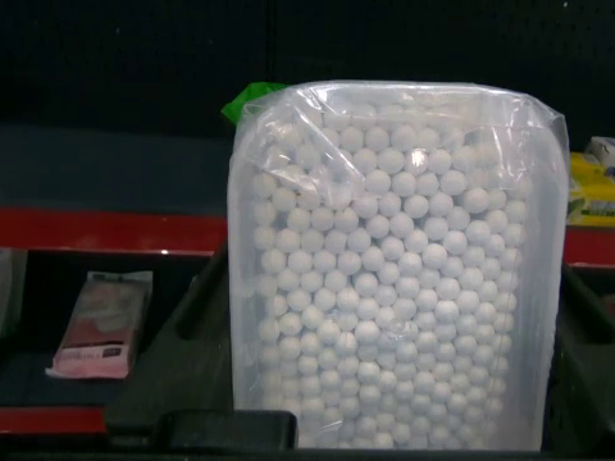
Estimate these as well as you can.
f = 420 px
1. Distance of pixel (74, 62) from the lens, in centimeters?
61.8 centimeters
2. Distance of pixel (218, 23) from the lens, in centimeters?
59.0 centimeters
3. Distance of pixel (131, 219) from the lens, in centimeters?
41.1 centimeters
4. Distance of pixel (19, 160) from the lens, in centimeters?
46.1 centimeters
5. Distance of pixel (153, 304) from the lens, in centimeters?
82.9 centimeters
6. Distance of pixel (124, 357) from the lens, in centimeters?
71.4 centimeters
